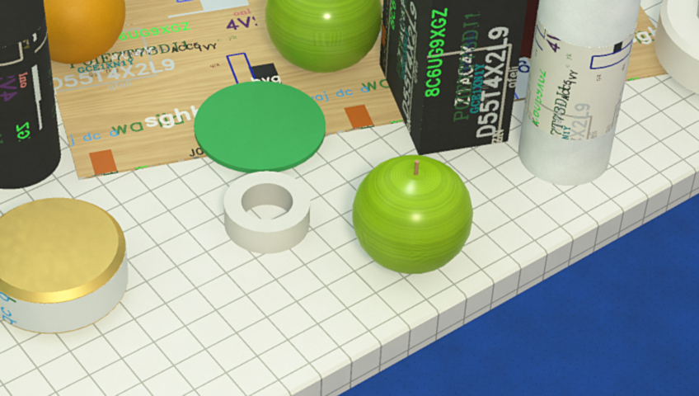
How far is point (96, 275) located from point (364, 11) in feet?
0.885

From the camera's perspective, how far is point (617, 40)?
1.010m

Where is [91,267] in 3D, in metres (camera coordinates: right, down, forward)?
(-0.149, 0.040, 0.975)

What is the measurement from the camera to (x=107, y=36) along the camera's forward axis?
3.694 ft

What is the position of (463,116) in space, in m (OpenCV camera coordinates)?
(0.073, -0.052, 1.086)

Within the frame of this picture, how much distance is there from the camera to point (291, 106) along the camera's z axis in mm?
1125

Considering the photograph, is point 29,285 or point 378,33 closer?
point 29,285

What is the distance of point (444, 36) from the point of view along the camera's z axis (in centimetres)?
103.3

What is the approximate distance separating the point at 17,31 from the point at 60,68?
0.164 m

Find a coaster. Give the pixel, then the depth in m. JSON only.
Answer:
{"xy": [260, 127], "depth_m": 1.109}

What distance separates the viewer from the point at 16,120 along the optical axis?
1.030m

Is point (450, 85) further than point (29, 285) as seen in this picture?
Yes

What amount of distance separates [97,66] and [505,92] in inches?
11.09

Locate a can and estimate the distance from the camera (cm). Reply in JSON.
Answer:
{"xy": [60, 265], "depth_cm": 97.6}

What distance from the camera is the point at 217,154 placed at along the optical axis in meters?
1.089

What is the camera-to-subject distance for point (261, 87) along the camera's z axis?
113.7cm

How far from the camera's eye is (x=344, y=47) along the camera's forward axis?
1.115m

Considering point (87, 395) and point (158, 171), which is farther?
point (158, 171)

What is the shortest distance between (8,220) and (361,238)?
0.209 metres
